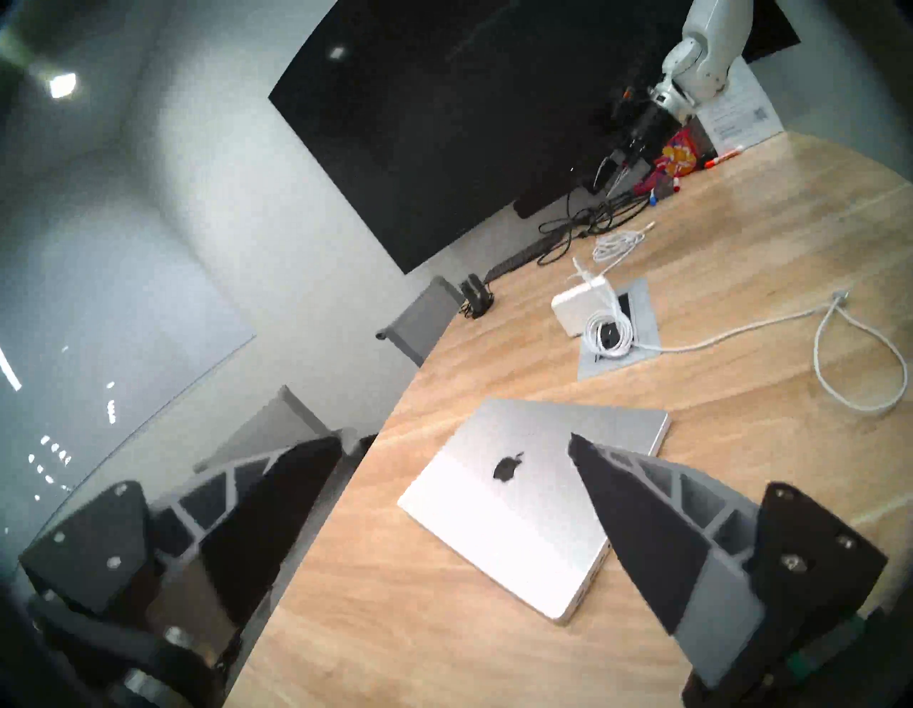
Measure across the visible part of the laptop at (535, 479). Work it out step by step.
Physical size ≈ 21.7 cm
Opposite edges: (478, 568), (584, 406)
Size in pixels = √((584 - 478)² + (568 - 406)²) = 194 px
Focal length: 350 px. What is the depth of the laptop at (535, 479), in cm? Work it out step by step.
Depth = focal length × physical size / size in pixels = 350 × 21.7 / 194 = 39.1 cm
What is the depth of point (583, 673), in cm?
20.2
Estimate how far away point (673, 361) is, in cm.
40.2
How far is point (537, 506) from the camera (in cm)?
33.8
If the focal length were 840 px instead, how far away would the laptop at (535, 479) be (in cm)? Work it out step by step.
Depth = focal length × physical size / size in pixels = 840 × 21.7 / 194 = 94.0 cm
